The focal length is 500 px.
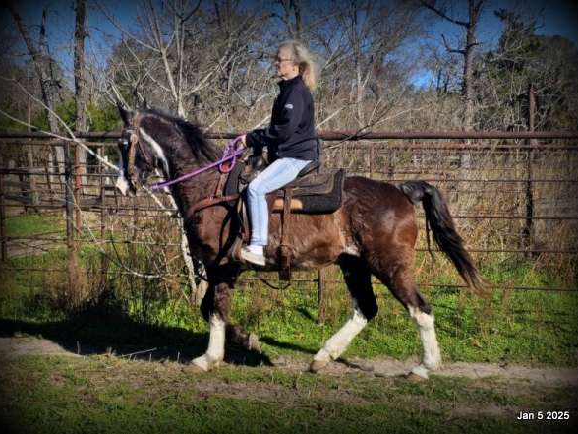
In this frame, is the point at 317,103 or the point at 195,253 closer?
the point at 195,253

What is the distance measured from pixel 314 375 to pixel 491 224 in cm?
466

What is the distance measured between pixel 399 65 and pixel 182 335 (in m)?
10.7

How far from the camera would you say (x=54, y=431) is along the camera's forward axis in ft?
12.6

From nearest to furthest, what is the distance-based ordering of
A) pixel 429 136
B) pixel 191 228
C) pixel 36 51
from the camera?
1. pixel 191 228
2. pixel 429 136
3. pixel 36 51

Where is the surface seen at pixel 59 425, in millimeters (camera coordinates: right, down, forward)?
(-1788, 1624, 3935)

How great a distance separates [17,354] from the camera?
571cm

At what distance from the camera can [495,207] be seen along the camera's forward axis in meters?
8.42

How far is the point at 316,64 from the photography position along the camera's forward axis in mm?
5082

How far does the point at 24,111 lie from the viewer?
84.0ft

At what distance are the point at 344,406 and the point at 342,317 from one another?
2476 mm

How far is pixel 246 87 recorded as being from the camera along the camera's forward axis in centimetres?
805

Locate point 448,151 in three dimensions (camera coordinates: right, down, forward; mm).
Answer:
(2643, -1090, 8346)

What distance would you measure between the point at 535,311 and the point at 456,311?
1008 millimetres

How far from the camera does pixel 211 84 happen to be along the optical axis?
319 inches

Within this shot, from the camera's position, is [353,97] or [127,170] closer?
[127,170]

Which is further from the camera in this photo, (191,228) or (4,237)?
(4,237)

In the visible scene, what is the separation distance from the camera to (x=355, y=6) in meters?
9.50

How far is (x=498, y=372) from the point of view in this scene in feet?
17.4

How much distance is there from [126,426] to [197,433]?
0.57 m

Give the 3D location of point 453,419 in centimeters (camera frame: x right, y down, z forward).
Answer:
(134, 164, 409)

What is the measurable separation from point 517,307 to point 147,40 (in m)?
6.29

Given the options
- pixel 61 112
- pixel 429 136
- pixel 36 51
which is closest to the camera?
pixel 429 136
